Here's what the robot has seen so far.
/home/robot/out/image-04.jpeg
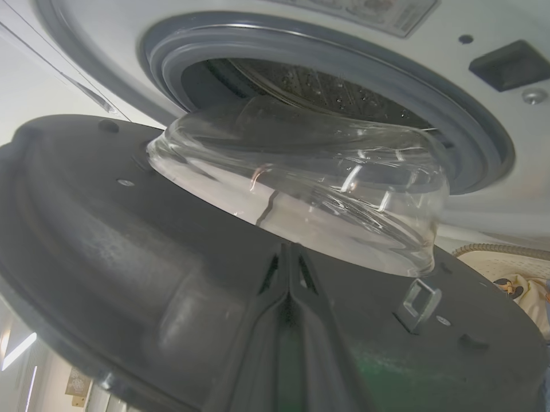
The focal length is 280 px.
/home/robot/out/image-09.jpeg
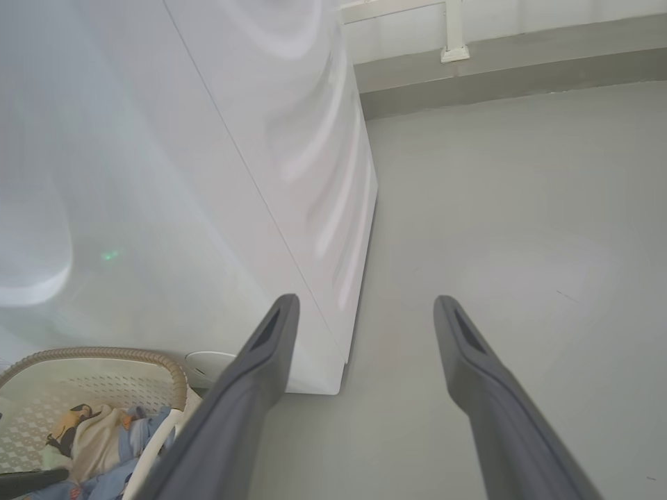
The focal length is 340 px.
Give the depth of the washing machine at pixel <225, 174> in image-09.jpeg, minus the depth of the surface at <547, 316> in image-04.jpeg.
-145 millimeters

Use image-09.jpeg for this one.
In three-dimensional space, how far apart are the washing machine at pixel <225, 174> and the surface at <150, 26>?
79 millimeters

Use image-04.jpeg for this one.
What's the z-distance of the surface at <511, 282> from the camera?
413 millimeters

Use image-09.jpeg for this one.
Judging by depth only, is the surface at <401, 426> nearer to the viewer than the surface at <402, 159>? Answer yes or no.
yes

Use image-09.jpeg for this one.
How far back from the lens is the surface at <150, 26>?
171 millimeters

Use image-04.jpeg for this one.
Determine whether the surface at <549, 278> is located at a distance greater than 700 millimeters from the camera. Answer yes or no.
no

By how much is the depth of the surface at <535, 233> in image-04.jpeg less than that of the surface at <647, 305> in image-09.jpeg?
95 millimeters

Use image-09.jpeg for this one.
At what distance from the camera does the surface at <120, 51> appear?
158 millimeters

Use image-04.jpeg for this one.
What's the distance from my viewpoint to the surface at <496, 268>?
412 millimeters

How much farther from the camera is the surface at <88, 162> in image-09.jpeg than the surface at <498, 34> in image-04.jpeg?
93 millimeters

